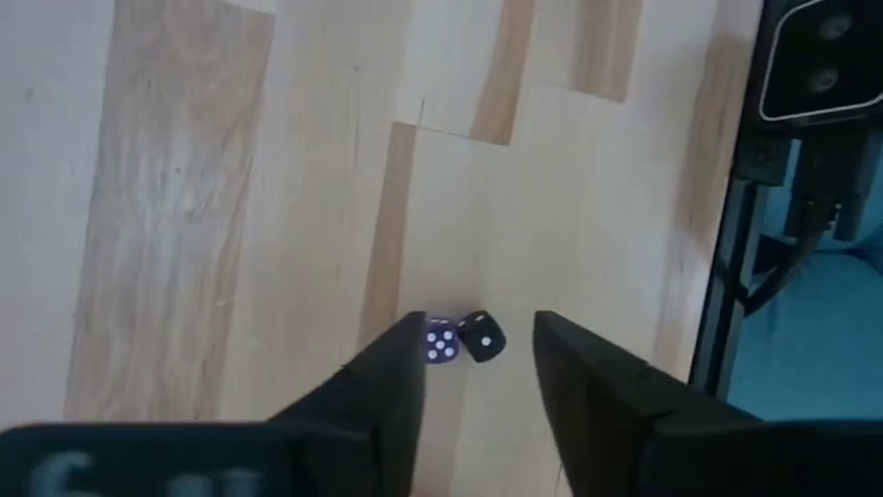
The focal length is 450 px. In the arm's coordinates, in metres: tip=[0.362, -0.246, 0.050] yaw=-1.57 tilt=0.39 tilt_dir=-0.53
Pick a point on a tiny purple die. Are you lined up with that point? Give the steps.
Tiny purple die: at (443, 343)
Where the gripper would land: (441, 302)
Offset right in the picture ≈ -0.001 m
Offset up in the picture ≈ -0.013 m
Picture right, in the arm's axes = (cos(yaw), sin(yaw)) = (cos(-1.57), sin(-1.57)) = (0.001, -1.000)
Picture up, in the arm's axes = (-sin(yaw), cos(yaw)) = (1.000, 0.001)
Move = offset right * picture right + offset up * picture up = -0.001 * (0.001, -1.000) + (-0.013) * (1.000, 0.001) = (-0.013, 0.001) m
New position = tip + move = (0.362, -0.246) + (-0.013, 0.001) = (0.349, -0.245) m
Distance to move = sqrt((-0.013)^2 + 0.001^2) = 0.013 m
Lined up (within 0.02 m)? 0.013 < 0.02, so yes
